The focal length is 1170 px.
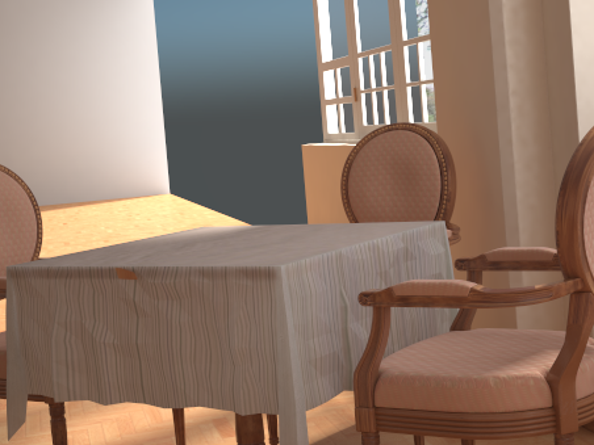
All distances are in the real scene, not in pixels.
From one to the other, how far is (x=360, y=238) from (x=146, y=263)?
0.51m

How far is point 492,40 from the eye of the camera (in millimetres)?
3416

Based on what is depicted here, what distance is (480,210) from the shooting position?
3.65 metres

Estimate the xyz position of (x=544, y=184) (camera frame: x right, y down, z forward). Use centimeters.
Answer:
(73, -11, 345)

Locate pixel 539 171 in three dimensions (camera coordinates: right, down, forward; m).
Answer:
(0.72, -0.15, 3.44)

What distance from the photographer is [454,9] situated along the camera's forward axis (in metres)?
3.68

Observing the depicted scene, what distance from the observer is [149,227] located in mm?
11742

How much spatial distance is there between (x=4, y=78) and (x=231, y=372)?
15.3 meters

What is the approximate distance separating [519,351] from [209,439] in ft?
4.64

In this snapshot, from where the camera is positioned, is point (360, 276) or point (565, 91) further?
point (565, 91)

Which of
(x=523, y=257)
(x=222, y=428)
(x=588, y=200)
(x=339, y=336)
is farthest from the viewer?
(x=222, y=428)

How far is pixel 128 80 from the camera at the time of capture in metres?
17.4

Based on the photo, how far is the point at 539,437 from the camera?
3374mm

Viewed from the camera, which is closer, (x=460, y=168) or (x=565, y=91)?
(x=565, y=91)

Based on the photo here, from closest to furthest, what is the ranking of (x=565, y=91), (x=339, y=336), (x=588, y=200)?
(x=588, y=200), (x=339, y=336), (x=565, y=91)

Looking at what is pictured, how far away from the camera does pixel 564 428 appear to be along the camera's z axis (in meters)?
2.31

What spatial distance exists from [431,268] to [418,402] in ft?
1.89

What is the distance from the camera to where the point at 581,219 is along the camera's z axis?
7.32ft

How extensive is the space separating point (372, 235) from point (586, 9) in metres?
1.01

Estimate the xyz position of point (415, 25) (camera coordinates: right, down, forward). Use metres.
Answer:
(0.58, -0.95, 5.60)

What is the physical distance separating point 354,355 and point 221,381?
31 centimetres

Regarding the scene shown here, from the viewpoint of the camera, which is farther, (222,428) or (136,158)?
(136,158)

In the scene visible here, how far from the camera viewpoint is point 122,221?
12904 mm
